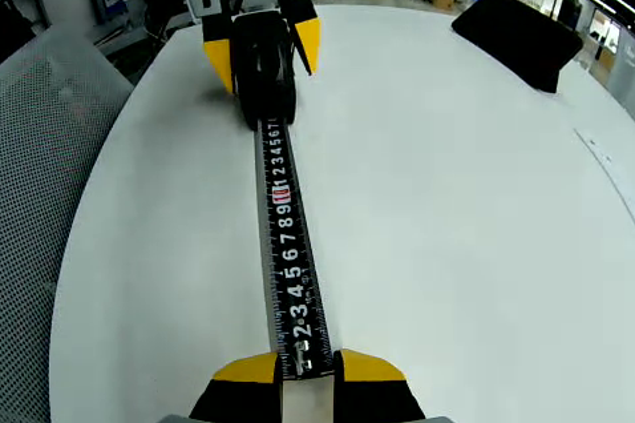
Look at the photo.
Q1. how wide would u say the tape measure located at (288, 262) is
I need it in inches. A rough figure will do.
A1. 1

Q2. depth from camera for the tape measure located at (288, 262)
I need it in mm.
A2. 144

